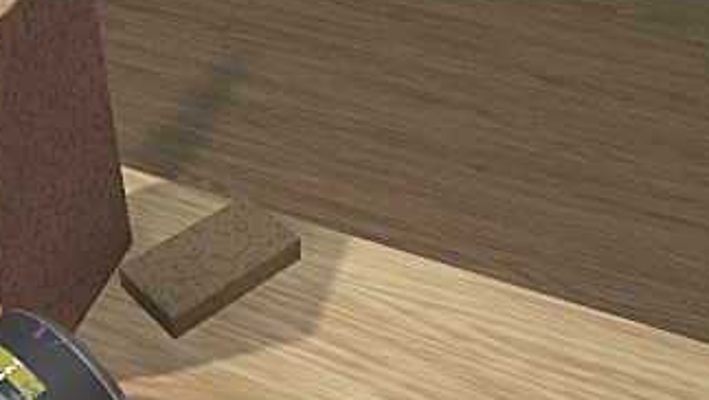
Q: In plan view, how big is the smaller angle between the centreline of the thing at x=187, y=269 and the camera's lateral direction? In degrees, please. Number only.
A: 44
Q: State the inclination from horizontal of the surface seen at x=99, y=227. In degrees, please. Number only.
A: 90
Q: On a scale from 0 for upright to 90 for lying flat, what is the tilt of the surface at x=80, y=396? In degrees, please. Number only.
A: 59
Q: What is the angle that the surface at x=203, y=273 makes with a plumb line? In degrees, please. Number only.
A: 90
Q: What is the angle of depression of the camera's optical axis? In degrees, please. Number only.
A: 42
